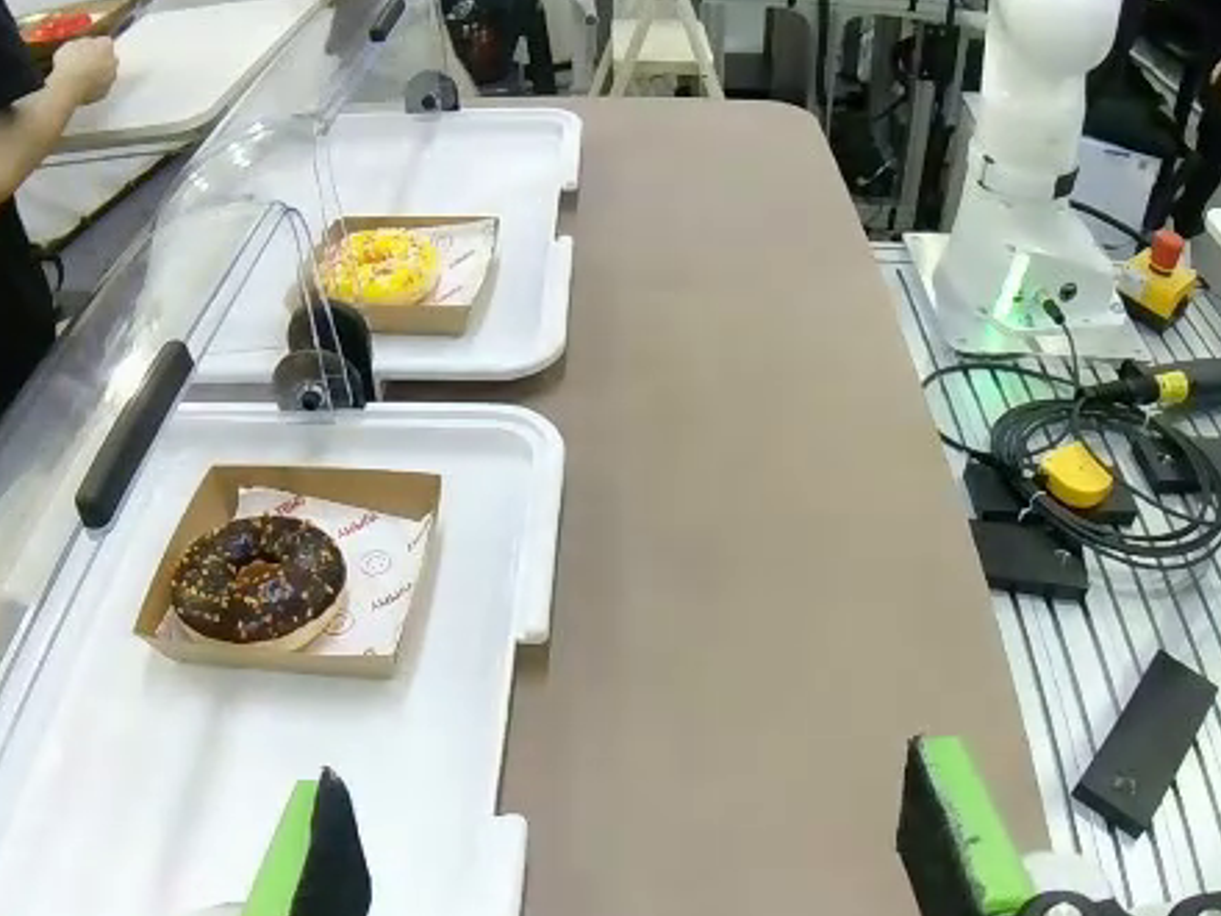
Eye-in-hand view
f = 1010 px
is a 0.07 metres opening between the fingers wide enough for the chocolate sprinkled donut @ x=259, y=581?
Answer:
no
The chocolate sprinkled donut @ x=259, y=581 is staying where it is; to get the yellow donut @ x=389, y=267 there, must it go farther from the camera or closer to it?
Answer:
closer
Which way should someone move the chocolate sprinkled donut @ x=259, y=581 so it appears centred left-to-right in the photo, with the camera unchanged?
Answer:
right
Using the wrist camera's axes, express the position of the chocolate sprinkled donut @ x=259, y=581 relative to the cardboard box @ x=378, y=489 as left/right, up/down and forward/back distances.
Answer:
left: 0.053 metres; down: 0.047 metres; back: 0.061 metres
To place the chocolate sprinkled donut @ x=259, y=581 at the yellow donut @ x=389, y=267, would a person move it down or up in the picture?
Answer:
up
